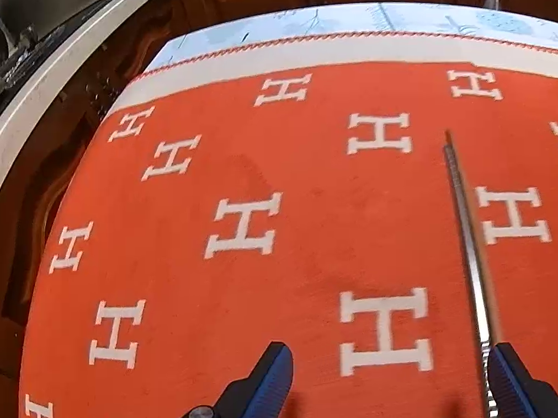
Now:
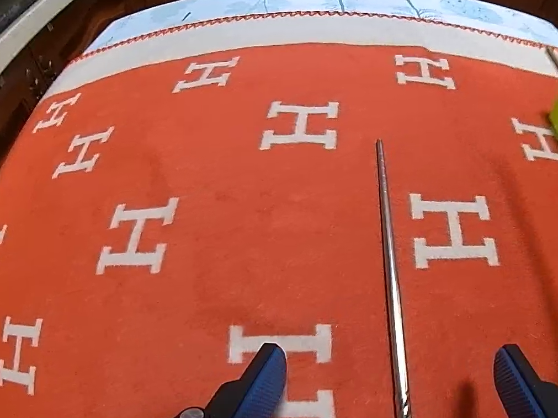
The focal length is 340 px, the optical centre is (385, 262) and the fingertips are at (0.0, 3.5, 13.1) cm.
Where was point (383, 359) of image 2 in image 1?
[468, 314]
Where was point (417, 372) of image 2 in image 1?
[494, 324]
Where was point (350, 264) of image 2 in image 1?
[435, 242]
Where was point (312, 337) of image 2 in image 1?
[410, 298]
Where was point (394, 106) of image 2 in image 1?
[454, 115]
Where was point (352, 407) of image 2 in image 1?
[445, 352]
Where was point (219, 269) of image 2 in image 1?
[325, 249]
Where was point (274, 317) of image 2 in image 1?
[377, 284]
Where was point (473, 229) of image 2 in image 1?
[528, 214]
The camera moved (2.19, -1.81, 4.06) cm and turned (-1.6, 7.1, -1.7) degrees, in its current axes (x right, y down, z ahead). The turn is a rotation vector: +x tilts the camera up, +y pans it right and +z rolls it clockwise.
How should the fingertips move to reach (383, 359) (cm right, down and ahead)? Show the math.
Same point in image 1: (468, 314)
Lens distortion: small
Corrected for the turn = (468, 314) rotated by (1.6, -7.1, 1.7) degrees = (423, 305)
Parallax in y = 305 − 359 = -54 px
Pixels from centre = 305 − 262 = 43 px
Depth = (focal length × move down − pixels from centre × move ahead) / parallax = (340 × (-1.81) − 43 × 4.06) / (-54) = (-615.4 − 174.58) / (-54) = -789.98 / (-54) = 14.6 cm
Right of the camera = (x − centre x) × depth / focal length = (383 − 385) × 14.6 / 340 = -0.1 cm
Down from the camera = (y − centre y) × depth / focal length = (359 − 262) × 14.6 / 340 = 4.2 cm
Offset = (right, down, depth) − fingertips = (-0.1, 4.2, 14.6) − (0.0, 3.5, 13.1) = (-0.1, 0.7, 1.5) cm
Between the fingers? maybe
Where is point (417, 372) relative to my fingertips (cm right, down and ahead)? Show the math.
Same point in image 1: (494, 324)
Lens distortion: small
Corrected for the turn = (494, 324) rotated by (1.6, -7.1, 1.7) degrees = (447, 315)
Parallax in y = 315 − 372 = -57 px
Pixels from centre = 315 − 262 = 53 px
Depth = (focal length × move down − pixels from centre × move ahead) / parallax = (340 × (-1.81) − 53 × 4.06) / (-57) = (-615.4 − 215.18) / (-57) = -830.58 / (-57) = 14.6 cm
Right of the camera ≈ 1.4 cm
Down from the camera ≈ 4.9 cm
Offset = (right, down, depth) − fingertips = (1.4, 4.9, 14.6) − (0.0, 3.5, 13.1) = (1.4, 1.4, 1.5) cm
Between the fingers? no
